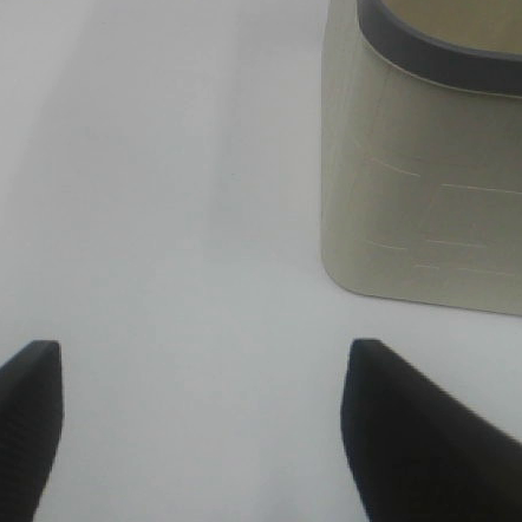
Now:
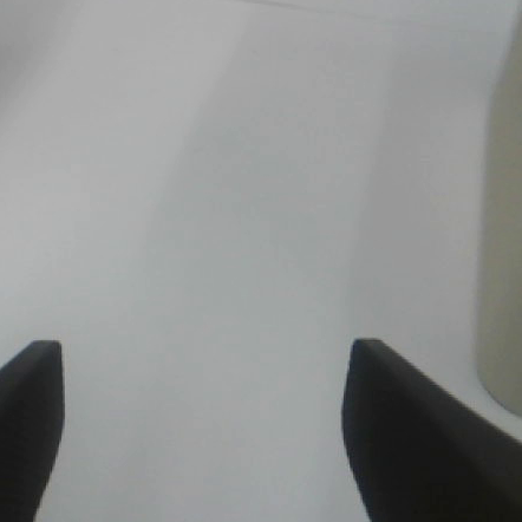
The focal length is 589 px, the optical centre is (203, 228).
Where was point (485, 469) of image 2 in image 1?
on the gripper
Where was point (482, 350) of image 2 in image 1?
[323, 248]
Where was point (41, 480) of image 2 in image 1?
on the gripper
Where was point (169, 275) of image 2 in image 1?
[23, 236]
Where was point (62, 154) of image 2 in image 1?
out of view
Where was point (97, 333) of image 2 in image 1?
out of view
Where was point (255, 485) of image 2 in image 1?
[134, 408]
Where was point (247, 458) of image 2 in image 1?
[123, 386]
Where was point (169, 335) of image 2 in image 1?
[30, 291]
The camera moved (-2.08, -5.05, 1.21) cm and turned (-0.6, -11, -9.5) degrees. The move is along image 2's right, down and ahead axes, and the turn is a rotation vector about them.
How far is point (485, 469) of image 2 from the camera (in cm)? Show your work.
In image 1: it moves with the camera, so can't triangulate
Depth by eye ≈ 7.4 cm
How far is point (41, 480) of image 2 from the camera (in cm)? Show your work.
In image 1: it moves with the camera, so can't triangulate
Depth by eye ≈ 10.7 cm
